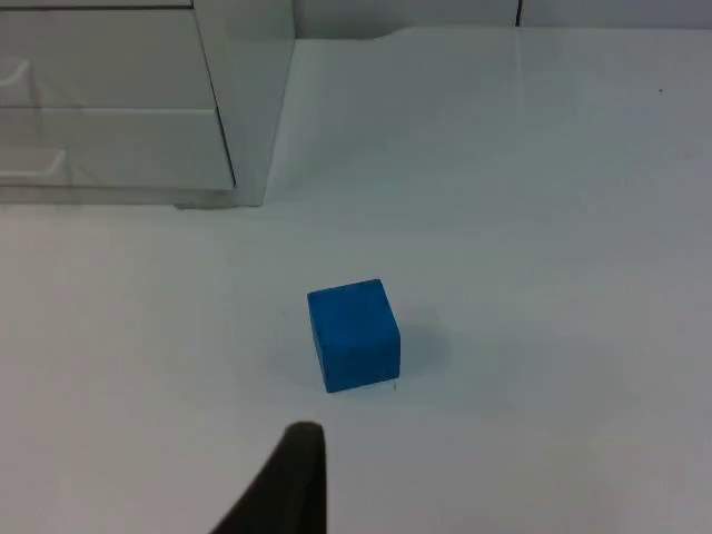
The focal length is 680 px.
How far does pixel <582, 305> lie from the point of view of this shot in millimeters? 475
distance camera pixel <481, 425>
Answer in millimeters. 420
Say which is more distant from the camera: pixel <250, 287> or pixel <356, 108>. pixel <356, 108>
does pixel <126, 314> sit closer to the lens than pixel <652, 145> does Yes.
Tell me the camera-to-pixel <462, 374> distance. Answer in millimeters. 444
